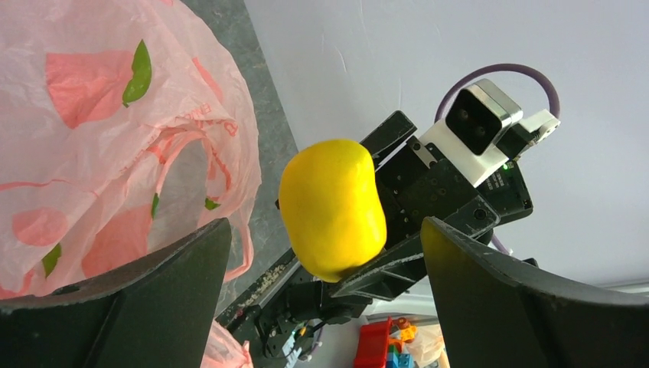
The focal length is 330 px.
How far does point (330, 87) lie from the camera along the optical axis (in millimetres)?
781

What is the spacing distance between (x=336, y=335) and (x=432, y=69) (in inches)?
23.93

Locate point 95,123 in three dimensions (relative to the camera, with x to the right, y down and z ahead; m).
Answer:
(-0.160, -0.042, 0.224)

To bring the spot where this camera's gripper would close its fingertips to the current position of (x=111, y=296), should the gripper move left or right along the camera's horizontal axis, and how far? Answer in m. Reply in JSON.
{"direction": "left", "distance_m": 0.044}

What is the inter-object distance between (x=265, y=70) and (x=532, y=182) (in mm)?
634

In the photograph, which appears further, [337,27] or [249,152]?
[337,27]

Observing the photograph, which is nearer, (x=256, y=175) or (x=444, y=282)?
(x=444, y=282)

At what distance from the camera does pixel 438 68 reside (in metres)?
0.70

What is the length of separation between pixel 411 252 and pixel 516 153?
0.11m

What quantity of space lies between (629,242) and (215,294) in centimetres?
85.5

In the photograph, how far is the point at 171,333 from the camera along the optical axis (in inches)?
3.69

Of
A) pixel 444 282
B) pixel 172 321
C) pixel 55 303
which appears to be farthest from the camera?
pixel 444 282

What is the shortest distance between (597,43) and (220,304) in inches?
31.10

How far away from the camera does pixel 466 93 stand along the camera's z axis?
0.794 ft

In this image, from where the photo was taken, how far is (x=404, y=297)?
20.66 inches

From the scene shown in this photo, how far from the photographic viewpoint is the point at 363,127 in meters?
0.78

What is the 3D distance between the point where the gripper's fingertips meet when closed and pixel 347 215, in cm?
3.3

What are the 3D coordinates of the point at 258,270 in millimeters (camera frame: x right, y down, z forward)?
(-118, 139, 543)

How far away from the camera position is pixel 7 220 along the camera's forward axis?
0.18m

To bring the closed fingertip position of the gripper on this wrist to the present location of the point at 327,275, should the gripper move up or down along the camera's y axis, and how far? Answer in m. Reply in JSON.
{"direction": "down", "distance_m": 0.037}

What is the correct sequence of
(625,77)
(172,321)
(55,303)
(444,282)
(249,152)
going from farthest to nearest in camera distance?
(625,77) → (249,152) → (444,282) → (172,321) → (55,303)

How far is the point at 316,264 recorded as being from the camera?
0.652ft

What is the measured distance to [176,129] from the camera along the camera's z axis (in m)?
0.28

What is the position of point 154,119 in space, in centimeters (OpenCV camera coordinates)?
(-12.4, -4.6, 23.3)

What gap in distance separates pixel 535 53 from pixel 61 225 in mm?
774

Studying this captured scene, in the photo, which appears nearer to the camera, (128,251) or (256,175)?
(128,251)

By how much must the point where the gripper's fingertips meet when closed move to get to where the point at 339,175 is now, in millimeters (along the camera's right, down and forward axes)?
(7, -24, 25)
